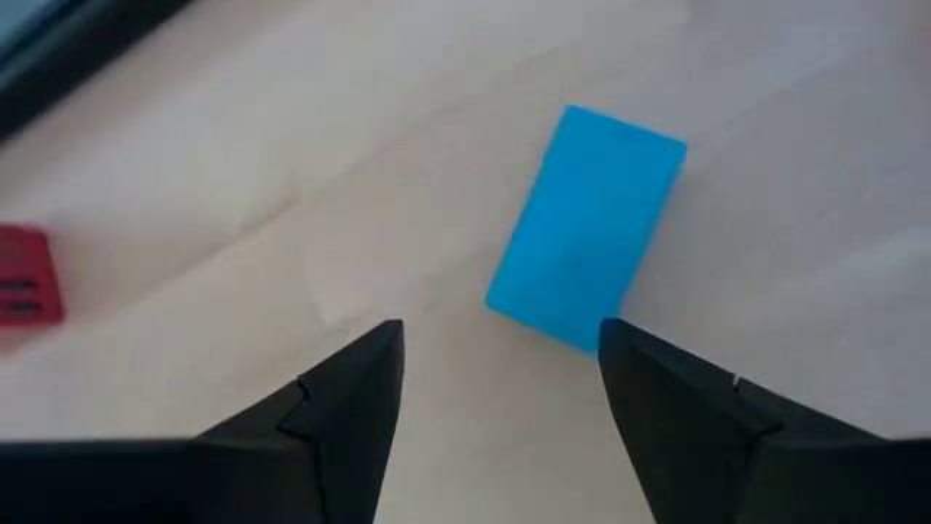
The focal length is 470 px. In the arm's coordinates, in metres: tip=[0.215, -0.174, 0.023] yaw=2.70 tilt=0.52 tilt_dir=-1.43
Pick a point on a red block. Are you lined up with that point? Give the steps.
Red block: at (31, 296)
Going straight down, the gripper lands at: (527, 330)
Offset right in the image ≈ -0.202 m
Offset up in the image ≈ 0.008 m
Image right, in the arm's axes = (cos(yaw), sin(yaw)) = (cos(2.70), sin(2.70)) = (-0.904, 0.427)
Image up, in the arm's axes = (-sin(yaw), cos(yaw)) = (-0.427, -0.904)
Move = offset right × image right + offset up × image up = -0.202 × (-0.904, 0.427) + 0.008 × (-0.427, -0.904) = (0.179, -0.093) m
Goal = tip + move = (0.215, -0.174) + (0.179, -0.093) = (0.394, -0.267) m
Length of the move = √(0.179² + (-0.093)²) = 0.202 m
Lined up (within 0.02 m)? 0.202 ≥ 0.02, so no
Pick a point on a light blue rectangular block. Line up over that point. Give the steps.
Light blue rectangular block: at (613, 162)
Going straight down, the gripper lands at: (527, 330)
Offset right in the image ≈ 0.023 m
Offset up in the image ≈ 0.046 m
Image right, in the arm's axes = (cos(yaw), sin(yaw)) = (cos(2.70), sin(2.70)) = (-0.904, 0.427)
Image up, in the arm's axes = (-sin(yaw), cos(yaw)) = (-0.427, -0.904)
Move = offset right × image right + offset up × image up = 0.023 × (-0.904, 0.427) + 0.046 × (-0.427, -0.904) = (-0.040, -0.032) m
Goal = tip + move = (0.215, -0.174) + (-0.040, -0.032) = (0.175, -0.206) m
Length of the move = √((-0.040)² + (-0.032)²) = 0.051 m
Lined up before the move (within 0.02 m)? 0.051 ≥ 0.02, so no
